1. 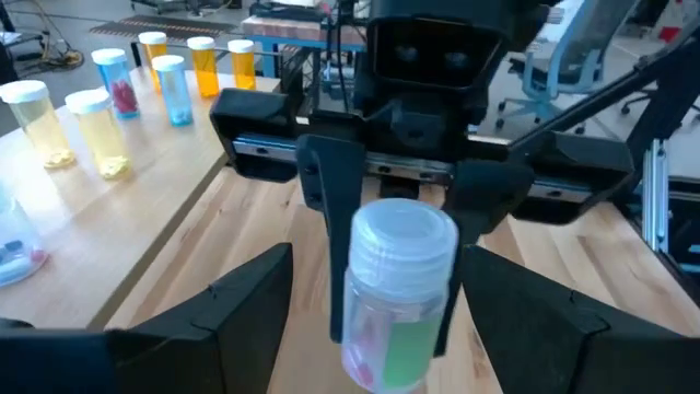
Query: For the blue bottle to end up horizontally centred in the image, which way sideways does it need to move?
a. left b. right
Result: b
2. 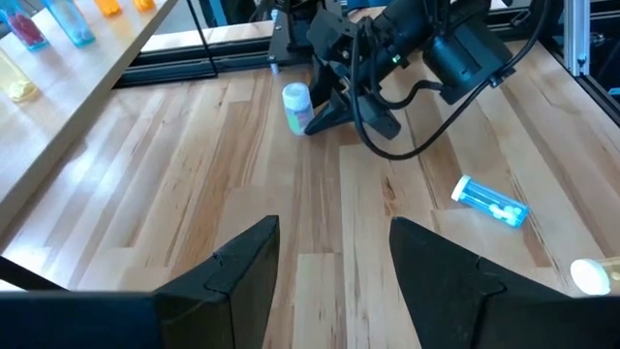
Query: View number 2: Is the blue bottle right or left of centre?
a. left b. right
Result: b
